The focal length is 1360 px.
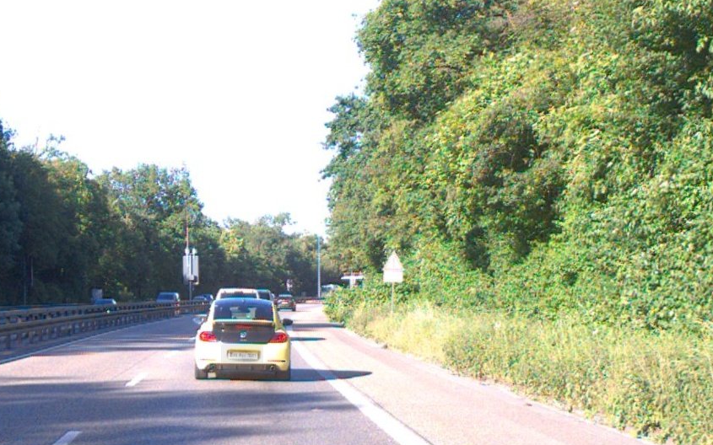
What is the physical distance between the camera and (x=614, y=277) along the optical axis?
2743cm

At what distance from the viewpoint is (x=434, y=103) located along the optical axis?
4412 centimetres

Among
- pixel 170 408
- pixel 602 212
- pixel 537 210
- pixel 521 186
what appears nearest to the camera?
pixel 170 408

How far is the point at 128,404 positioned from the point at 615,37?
33.9ft

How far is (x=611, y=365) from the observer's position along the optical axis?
18754mm

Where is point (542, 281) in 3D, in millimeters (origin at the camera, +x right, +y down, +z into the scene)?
(4982, 1512, 36993)

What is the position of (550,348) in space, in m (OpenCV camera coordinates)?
(3.25, 2.03, 23.19)

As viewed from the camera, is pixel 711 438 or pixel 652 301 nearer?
pixel 711 438

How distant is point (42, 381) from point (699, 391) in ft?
41.7

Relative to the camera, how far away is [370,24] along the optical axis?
4281 cm

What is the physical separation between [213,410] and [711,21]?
9360 mm

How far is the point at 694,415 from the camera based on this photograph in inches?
571

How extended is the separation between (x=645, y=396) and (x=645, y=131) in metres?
10.6

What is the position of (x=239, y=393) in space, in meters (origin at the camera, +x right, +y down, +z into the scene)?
(-1.84, 2.56, 21.23)

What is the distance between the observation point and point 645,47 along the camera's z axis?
971 inches

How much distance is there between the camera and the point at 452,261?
176 ft

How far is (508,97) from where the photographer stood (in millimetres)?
34547

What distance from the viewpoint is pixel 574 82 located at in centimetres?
3358

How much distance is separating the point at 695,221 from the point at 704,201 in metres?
0.75

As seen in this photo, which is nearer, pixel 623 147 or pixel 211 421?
pixel 211 421

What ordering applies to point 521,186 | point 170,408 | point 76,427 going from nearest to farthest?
point 76,427
point 170,408
point 521,186

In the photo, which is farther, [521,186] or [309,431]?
[521,186]

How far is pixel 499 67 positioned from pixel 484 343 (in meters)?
12.4
